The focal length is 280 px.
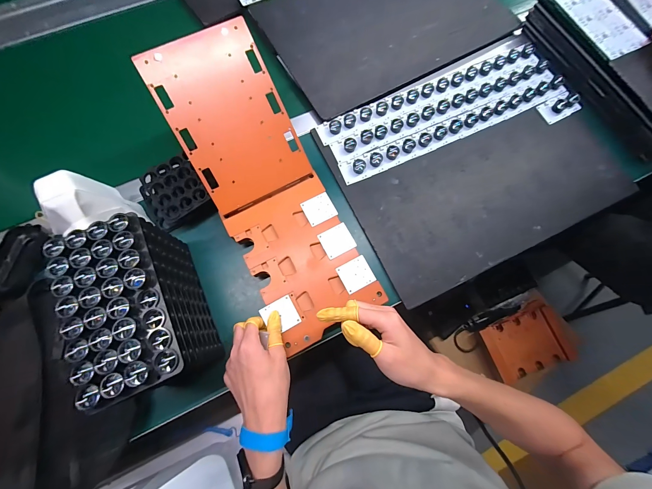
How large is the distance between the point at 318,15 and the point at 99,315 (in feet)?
2.142

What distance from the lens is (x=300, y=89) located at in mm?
522

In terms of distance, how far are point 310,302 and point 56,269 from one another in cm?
29.6

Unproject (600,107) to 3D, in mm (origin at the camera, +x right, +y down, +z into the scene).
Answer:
(520, -258, 525)

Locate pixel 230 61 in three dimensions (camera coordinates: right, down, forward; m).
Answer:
(-0.135, -0.260, 0.393)

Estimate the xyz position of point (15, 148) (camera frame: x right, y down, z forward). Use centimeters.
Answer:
(-81.9, -25.2, 73.2)

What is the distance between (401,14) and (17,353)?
88.3cm

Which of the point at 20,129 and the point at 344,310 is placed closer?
the point at 344,310

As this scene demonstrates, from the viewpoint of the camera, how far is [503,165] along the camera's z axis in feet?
1.658

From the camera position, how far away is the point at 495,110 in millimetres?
521

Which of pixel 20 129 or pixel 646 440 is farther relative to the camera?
pixel 646 440

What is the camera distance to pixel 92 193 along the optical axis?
384 mm

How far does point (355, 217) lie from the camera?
47.7 cm

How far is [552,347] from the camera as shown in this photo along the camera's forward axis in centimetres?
87.0

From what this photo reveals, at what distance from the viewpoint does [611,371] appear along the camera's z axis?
3.607 feet

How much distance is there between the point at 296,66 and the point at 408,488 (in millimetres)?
686

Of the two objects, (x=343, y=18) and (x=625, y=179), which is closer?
(x=625, y=179)

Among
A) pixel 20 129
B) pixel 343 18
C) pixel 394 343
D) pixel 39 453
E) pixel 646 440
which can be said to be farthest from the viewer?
pixel 646 440

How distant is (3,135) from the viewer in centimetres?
70.1

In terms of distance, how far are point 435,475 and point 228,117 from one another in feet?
1.826

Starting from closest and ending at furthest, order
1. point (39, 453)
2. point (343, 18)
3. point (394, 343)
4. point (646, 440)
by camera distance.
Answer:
point (394, 343) → point (39, 453) → point (343, 18) → point (646, 440)

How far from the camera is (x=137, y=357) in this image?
28.0 centimetres

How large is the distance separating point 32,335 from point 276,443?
1.229 feet
